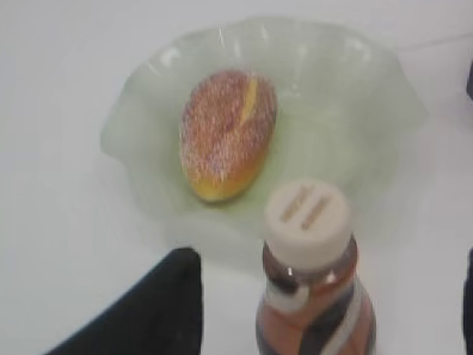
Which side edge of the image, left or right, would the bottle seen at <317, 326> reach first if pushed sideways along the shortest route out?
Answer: right
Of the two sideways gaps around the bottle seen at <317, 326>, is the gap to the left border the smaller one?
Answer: no
